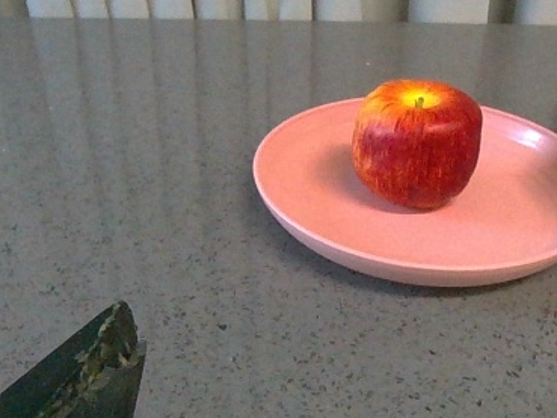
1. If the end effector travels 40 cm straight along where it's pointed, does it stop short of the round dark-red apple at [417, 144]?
No
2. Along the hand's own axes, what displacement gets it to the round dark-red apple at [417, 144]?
3.9 cm right, 6.6 cm down and 19.8 cm forward
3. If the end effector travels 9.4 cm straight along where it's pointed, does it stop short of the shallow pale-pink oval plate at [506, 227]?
Yes
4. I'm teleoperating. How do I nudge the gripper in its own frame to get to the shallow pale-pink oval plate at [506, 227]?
9.2 cm right, 11.8 cm down and 19.8 cm forward
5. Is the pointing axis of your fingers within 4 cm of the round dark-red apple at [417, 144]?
No
